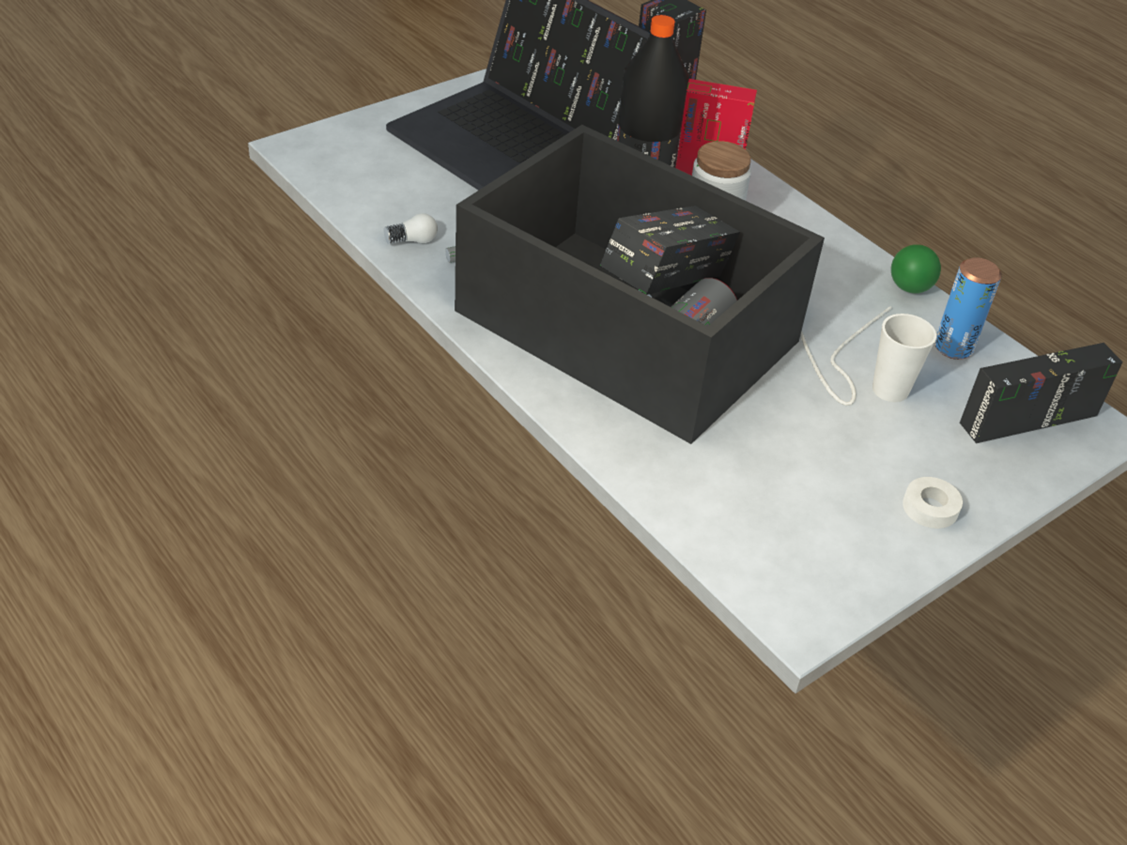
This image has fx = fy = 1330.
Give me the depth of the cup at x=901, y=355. The depth is 1.64m.
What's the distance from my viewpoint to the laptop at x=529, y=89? Around 2.13m.
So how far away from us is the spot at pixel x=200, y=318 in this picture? Approximately 2.90m.
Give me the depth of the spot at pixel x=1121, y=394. Around 2.92m.
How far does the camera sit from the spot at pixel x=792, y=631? Looks like 1.42m.
